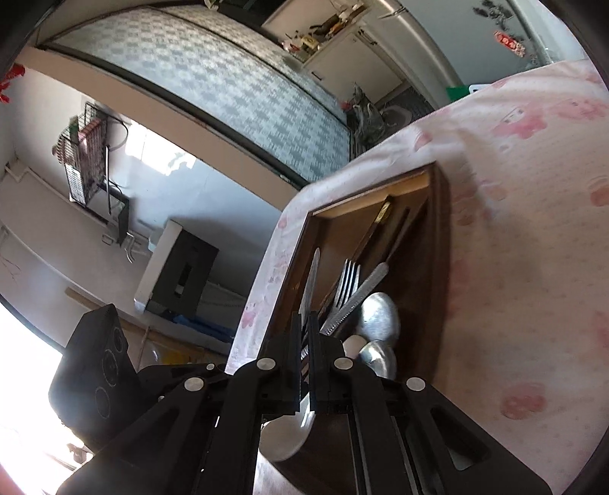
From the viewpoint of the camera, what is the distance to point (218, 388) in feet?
0.238

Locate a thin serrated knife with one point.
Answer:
(310, 281)

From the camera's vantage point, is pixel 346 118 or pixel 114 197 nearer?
pixel 114 197

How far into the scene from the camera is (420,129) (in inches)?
8.88

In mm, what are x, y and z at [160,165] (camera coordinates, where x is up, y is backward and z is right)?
(286, -590, -449)

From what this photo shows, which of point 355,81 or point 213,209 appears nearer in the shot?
point 213,209

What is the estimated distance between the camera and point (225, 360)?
1.165 m

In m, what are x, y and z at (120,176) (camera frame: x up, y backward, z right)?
(0.298, -0.637, -0.684)

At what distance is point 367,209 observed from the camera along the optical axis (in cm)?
23.4

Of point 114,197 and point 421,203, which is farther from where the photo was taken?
point 114,197

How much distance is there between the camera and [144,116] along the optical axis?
473 millimetres

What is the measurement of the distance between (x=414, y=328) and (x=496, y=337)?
0.188 feet

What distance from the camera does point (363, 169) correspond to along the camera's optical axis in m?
0.292

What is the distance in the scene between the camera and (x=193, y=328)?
0.981 metres

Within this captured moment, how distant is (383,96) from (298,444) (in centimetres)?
211.0

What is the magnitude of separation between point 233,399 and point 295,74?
1.912 meters

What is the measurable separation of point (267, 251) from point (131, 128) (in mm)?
570

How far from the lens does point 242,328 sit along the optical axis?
36.0cm
